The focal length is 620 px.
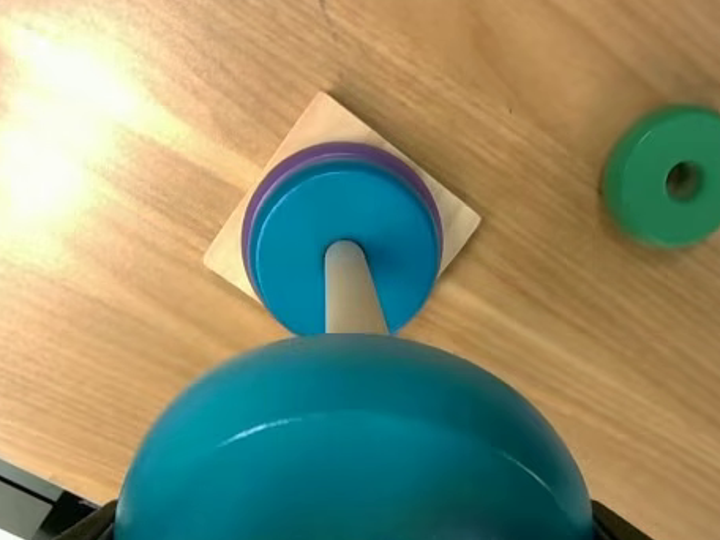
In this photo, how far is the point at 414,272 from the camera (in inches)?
8.58

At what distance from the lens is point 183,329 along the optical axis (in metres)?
0.278

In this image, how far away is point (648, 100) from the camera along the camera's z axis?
265 mm

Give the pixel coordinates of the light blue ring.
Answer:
[335, 474]

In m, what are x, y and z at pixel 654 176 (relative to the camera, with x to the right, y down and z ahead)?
(0.120, -0.038, 0.253)

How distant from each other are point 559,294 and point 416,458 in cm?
23.1

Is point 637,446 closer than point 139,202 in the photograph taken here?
No

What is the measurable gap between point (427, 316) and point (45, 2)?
0.666 feet

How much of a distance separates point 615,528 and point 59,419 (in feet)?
0.903

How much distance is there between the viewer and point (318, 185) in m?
0.209

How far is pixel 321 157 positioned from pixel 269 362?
0.149m

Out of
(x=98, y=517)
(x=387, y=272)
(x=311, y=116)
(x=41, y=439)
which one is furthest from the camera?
(x=41, y=439)

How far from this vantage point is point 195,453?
0.072 metres

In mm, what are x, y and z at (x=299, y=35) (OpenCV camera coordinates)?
(-24, -94, 251)

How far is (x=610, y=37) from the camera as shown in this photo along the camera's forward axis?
258mm

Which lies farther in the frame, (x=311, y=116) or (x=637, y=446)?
(x=637, y=446)

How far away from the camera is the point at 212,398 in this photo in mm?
76

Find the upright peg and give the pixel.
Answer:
[351, 292]

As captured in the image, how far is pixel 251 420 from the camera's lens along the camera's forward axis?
0.071 metres
